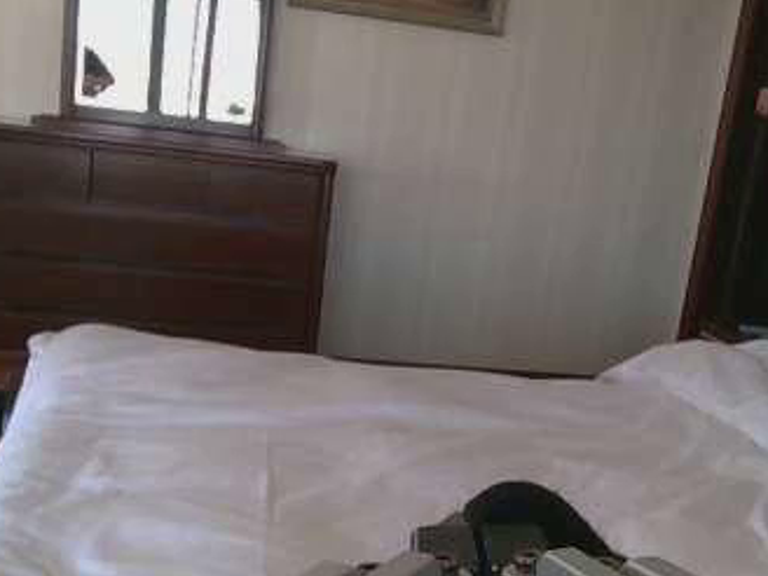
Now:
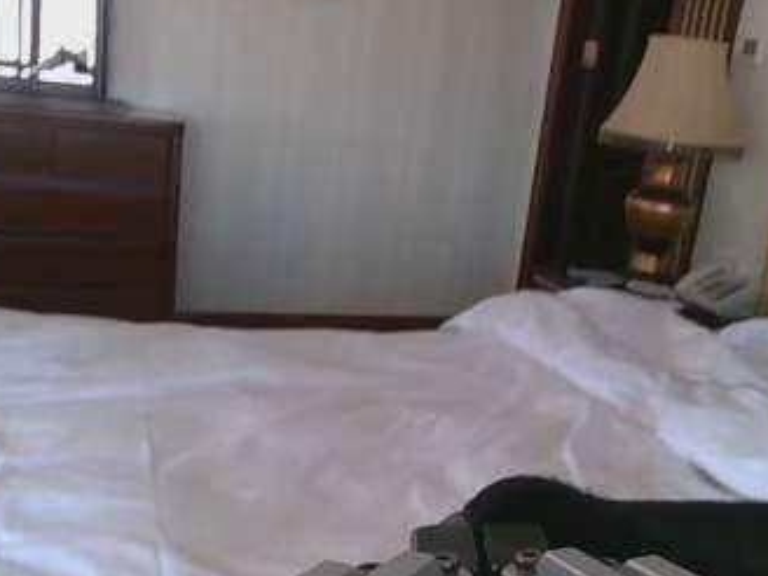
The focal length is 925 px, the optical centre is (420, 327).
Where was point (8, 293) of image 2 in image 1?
[155, 327]
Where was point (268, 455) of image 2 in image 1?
[400, 498]
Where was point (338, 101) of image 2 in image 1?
[494, 147]
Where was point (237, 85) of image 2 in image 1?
[392, 128]
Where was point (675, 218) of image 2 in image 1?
out of view
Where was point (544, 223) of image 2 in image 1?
[708, 280]
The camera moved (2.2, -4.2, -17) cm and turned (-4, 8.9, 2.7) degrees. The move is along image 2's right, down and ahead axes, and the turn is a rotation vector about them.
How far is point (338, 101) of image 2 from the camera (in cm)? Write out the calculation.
Same point in image 1: (494, 147)
Lens distortion: small
Corrected for the turn = (494, 147) rotated by (4, -8.9, -2.7) degrees = (340, 79)
Shift in y = 79 - 101 = -22 px
Pixels from centre = 79 - 327 = -248 px
Depth = (focal length × move down - pixels from centre × move ahead) / shift = (925 × (-4.2) - (-248) × (-17)) / (-22) = (-3885 - 4216) / (-22) = -8101 / (-22) = 368.2 cm
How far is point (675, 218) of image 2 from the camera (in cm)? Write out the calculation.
Same point in image 1: out of view, so can't triangulate
Depth by eye ≈ 276.9 cm
